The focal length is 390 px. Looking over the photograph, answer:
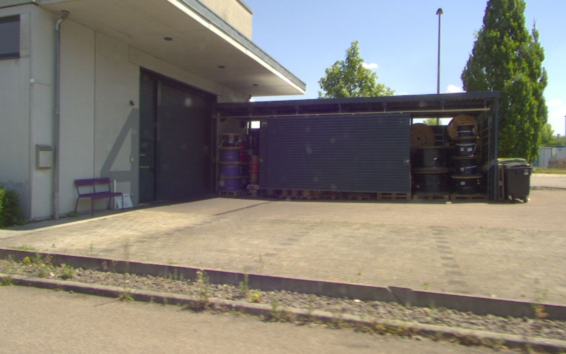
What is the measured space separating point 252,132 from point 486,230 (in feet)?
44.3

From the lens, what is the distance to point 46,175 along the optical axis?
8.97m

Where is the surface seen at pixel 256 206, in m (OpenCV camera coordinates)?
(-0.85, 0.92, 12.59)

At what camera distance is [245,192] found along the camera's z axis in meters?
17.6

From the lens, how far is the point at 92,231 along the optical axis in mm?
7741

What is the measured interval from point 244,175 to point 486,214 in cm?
1014

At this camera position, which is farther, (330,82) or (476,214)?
(330,82)

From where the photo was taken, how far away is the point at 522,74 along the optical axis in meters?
16.3

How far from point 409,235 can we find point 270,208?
205 inches

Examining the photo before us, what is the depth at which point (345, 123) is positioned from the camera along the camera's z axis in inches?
572

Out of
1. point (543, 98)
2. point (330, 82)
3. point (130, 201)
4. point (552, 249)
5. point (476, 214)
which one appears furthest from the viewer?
point (330, 82)

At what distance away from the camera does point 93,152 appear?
10259 millimetres

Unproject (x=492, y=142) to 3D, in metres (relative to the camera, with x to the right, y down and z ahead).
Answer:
(7.55, -1.21, 14.29)

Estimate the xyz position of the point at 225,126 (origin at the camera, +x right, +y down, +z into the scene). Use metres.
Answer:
(-2.62, -2.19, 17.57)

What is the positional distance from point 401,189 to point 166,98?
8950 millimetres

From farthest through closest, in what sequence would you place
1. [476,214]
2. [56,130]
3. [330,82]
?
[330,82] > [476,214] > [56,130]

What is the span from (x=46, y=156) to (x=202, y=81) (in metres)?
7.70

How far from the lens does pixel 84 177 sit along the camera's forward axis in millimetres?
10026

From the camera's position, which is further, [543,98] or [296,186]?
[543,98]

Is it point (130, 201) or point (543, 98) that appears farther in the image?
point (543, 98)

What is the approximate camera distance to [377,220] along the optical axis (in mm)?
9415

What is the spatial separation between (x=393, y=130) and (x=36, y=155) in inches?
430

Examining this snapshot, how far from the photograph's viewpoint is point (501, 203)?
12.8 m
